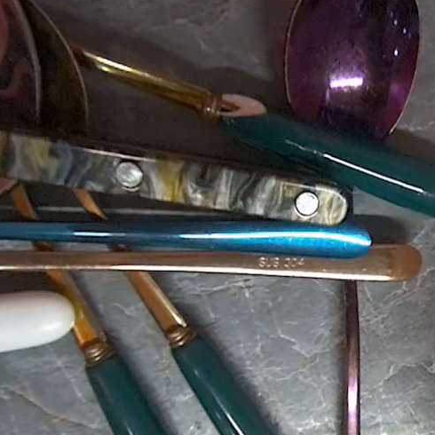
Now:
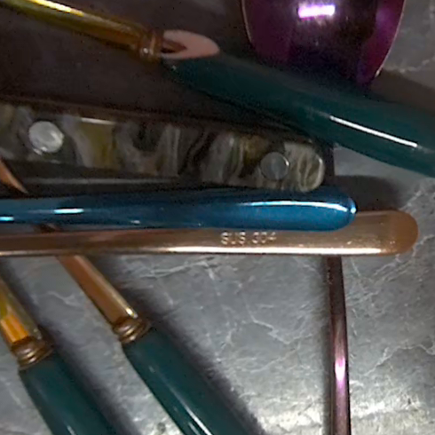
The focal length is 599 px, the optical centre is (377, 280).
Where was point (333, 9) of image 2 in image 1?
[357, 80]
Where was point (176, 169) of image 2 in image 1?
[227, 203]
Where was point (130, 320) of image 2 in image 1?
[180, 328]
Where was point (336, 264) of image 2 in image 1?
[352, 289]
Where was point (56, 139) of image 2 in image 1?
[135, 177]
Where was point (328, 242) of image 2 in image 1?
[346, 269]
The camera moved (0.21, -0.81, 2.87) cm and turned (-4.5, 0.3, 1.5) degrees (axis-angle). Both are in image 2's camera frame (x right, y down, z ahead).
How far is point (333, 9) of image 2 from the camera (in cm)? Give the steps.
Match in image 1: (357, 80)
Lens distortion: small, but non-square pixels can throw off triangulation
Depth by eye ≈ 13.1 cm
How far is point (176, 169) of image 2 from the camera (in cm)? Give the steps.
Match in image 1: (227, 203)
Lens distortion: small, but non-square pixels can throw off triangulation
Depth by eye ≈ 13.0 cm
